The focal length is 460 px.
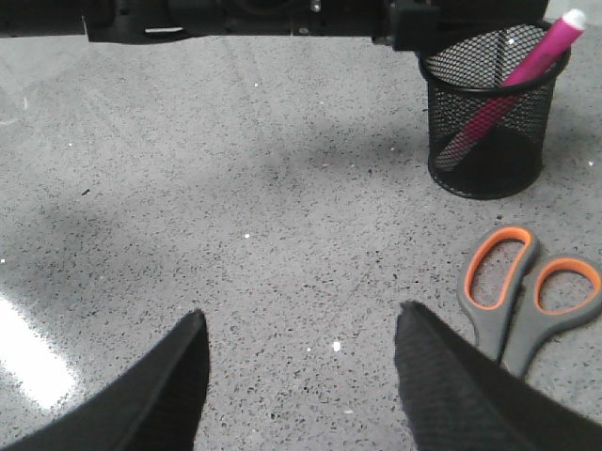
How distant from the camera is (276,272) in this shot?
33.5 centimetres

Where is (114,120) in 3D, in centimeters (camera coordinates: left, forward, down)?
(22.1, 54.0, -11.1)

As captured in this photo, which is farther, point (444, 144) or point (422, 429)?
point (444, 144)

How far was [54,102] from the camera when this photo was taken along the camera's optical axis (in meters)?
0.611

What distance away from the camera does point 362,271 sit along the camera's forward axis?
1.044 feet

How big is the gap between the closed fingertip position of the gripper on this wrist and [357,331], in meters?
0.179

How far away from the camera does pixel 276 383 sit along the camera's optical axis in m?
0.278

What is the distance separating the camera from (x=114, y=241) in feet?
1.308

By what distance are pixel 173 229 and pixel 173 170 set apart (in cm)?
8.1

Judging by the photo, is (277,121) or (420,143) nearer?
(420,143)

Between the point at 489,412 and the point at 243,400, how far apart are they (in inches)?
9.16

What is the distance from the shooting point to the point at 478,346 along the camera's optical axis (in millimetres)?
258

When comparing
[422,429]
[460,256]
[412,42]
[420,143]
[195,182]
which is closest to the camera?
[422,429]

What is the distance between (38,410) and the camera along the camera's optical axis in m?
0.305

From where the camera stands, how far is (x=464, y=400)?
2.90 inches

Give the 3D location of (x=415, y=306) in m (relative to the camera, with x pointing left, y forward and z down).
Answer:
(-0.026, 0.110, 0.022)

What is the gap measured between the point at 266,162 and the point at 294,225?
0.090 metres

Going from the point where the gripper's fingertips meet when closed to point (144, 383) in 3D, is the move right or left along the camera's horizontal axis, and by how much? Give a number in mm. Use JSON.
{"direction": "left", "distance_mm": 28}

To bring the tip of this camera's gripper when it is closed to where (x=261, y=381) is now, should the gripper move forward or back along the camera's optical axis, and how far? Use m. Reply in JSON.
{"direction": "forward", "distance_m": 0.165}

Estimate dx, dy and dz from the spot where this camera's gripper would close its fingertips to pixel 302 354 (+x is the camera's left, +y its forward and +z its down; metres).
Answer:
(0.002, 0.170, 0.055)

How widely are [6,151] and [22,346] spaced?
0.307 metres

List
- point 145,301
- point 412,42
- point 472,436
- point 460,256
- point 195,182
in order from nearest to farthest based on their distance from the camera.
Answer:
point 472,436 < point 412,42 < point 460,256 < point 145,301 < point 195,182

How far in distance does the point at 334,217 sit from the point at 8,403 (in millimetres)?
260

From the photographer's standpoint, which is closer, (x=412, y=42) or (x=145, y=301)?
(x=412, y=42)

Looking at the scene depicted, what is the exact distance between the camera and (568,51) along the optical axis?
0.901ft

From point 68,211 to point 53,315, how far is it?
121 millimetres

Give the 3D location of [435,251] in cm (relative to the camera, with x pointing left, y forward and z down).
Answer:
(-9.0, 31.6, 2.4)
